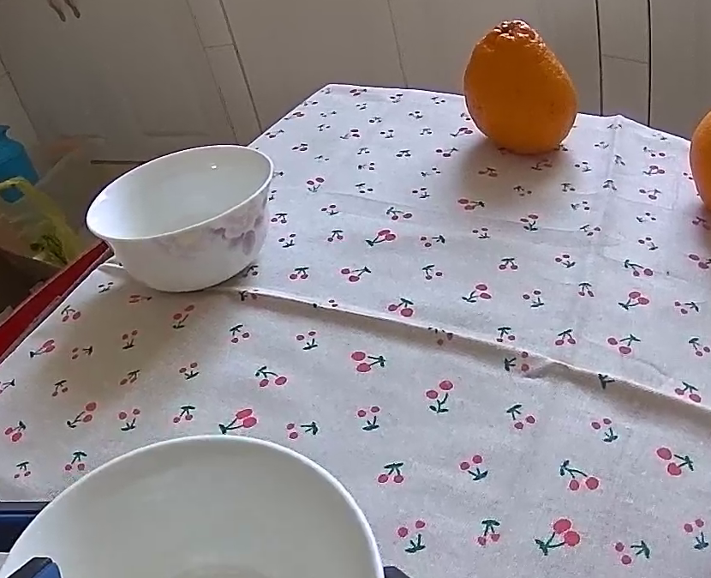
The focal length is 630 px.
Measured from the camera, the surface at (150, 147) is 65 inches away.
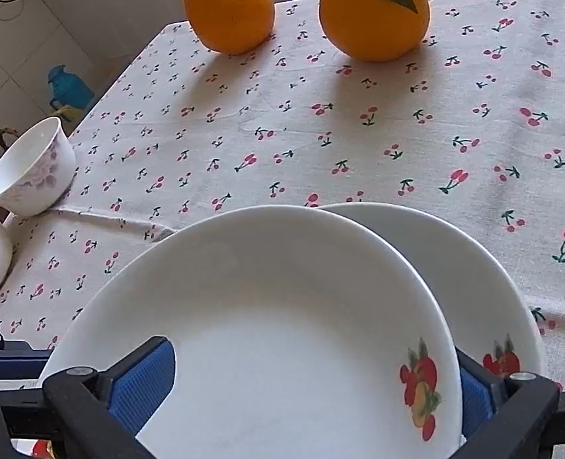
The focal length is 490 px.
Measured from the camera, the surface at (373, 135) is 12 inches away.
